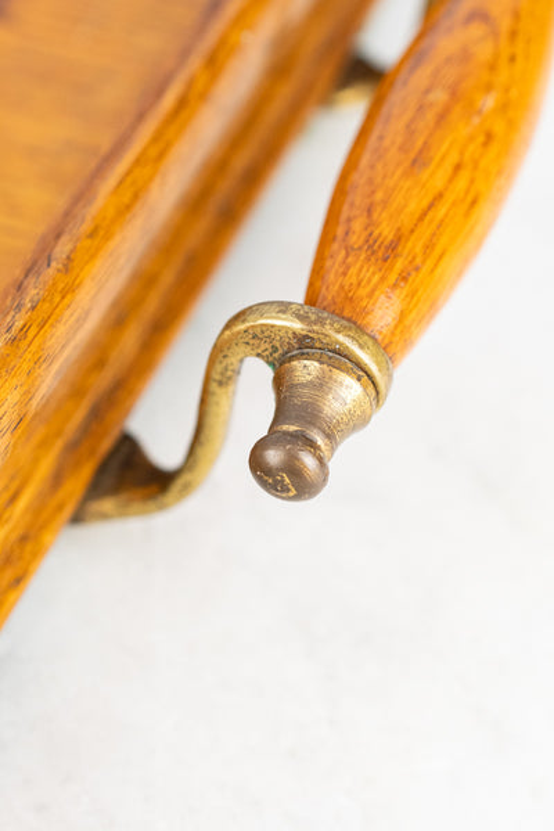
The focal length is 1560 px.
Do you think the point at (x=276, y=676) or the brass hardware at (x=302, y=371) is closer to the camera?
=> The brass hardware at (x=302, y=371)
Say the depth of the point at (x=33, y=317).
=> 24.2 cm
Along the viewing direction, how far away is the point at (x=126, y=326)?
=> 29.6 cm
